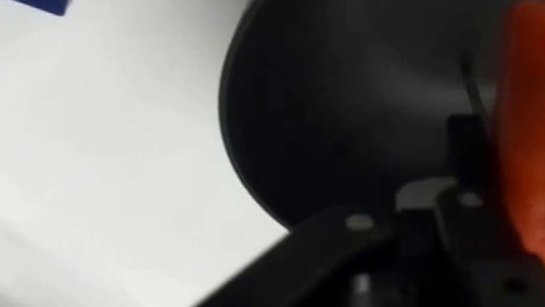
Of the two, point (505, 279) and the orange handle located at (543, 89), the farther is the orange handle located at (543, 89).
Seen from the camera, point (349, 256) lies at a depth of 11 centimeters.
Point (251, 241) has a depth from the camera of 41 centimeters.
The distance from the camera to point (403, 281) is 12 centimeters.
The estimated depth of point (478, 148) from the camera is 15 centimeters.
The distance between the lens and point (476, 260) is 10 centimeters.
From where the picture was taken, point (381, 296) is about 11 centimeters away.
